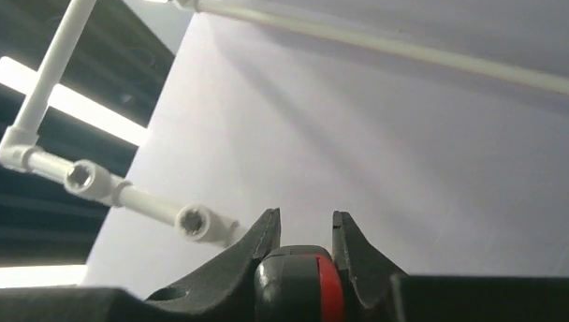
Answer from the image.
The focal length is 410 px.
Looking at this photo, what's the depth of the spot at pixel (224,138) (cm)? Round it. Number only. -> 81
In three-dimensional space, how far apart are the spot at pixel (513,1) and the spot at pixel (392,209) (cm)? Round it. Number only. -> 38
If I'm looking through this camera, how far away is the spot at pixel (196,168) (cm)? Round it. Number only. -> 81
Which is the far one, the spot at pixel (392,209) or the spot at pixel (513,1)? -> spot at pixel (392,209)
